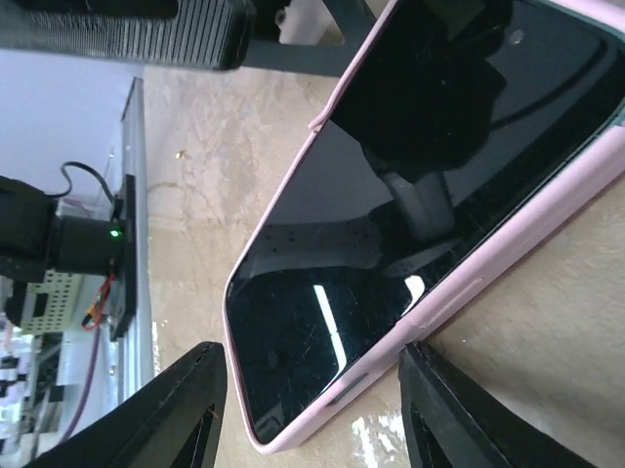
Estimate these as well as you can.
**Would a gripper nudging the phone straight to the image's closest side edge push it right or left?**
right

**If one sentence says the phone is not left of centre and another says the phone is not right of centre, which sentence is correct, the first or the second?**
the first

